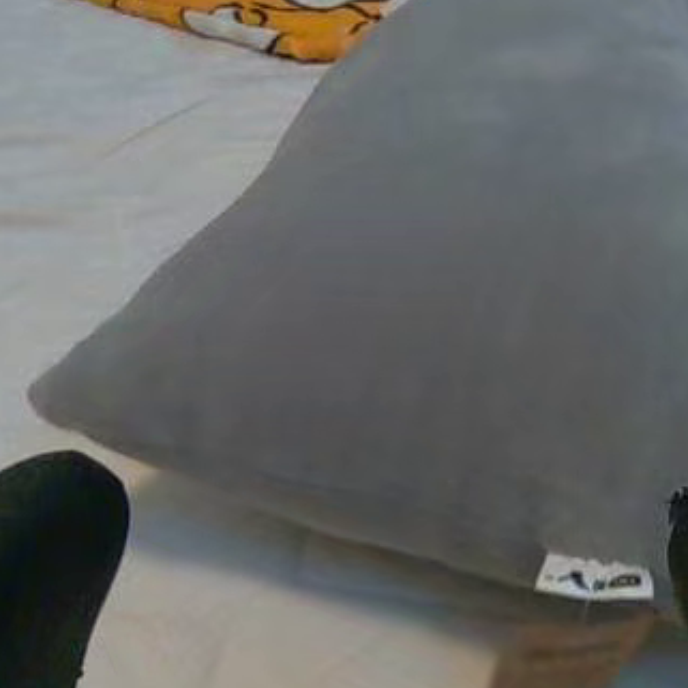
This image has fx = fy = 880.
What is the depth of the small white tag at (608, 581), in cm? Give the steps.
True size ≈ 2.8 cm
Edge pixels: (538, 572), (652, 588)
Size in the image = √((652 - 538)² + (588 - 572)²) = 115 px
Depth = focal length × true size / size in the image = 880 × 2.8 / 115 = 21.4 cm
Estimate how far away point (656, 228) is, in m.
0.216
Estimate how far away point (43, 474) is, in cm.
9.0
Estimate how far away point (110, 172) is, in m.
0.593
